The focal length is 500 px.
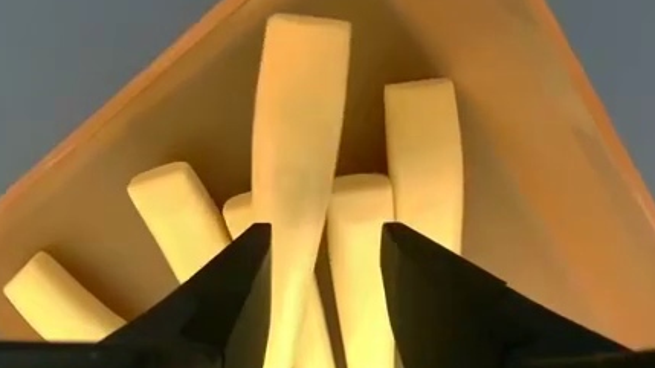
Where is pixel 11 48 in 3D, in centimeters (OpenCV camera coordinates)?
(-8.0, -3.4, 11.6)

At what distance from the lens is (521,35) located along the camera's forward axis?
129 mm

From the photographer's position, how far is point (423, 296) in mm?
84

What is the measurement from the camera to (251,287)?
75mm

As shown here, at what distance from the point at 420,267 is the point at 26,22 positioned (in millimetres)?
109

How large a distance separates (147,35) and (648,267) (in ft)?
0.529

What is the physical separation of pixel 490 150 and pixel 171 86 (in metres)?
0.089

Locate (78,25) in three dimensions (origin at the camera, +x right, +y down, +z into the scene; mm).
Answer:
(-62, -40, 116)

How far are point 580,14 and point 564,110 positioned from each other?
0.082 feet

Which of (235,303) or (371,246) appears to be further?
(371,246)

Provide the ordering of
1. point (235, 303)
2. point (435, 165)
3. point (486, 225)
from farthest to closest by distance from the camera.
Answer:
point (486, 225) > point (435, 165) > point (235, 303)

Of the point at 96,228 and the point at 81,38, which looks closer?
the point at 81,38

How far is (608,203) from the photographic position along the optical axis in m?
0.150

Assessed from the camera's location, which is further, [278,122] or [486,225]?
[486,225]

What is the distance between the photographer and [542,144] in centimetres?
14.1

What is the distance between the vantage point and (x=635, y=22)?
5.10 inches

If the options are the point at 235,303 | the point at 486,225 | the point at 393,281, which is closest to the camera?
the point at 235,303

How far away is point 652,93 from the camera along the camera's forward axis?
138mm

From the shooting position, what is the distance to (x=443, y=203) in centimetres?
12.8

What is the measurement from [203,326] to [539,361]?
39mm

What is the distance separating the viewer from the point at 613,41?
13.1cm

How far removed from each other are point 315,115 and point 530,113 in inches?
2.43

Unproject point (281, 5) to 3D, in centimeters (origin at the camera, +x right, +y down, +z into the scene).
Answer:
(-1.2, -4.5, 12.1)
